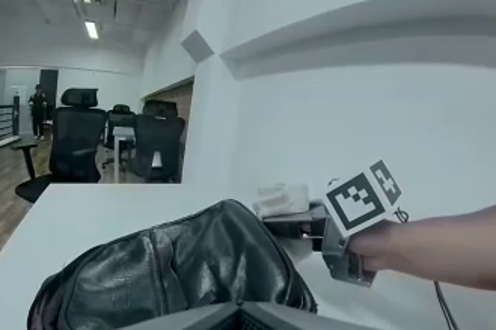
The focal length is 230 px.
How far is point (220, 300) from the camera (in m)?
0.229
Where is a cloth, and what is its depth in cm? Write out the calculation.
Location: (279, 198)
Endpoints: (253, 203), (310, 195)
Apparent size = sqrt((310 - 253)^2 + (203 - 195)^2) = 58 px
Actual size ≈ 8.9 cm
Depth = focal length * actual size / apparent size = 230 * 8.9 / 58 = 35.3 cm
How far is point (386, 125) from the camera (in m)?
0.668
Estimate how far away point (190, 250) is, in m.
0.300
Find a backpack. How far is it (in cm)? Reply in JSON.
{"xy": [157, 267], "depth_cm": 30.5}
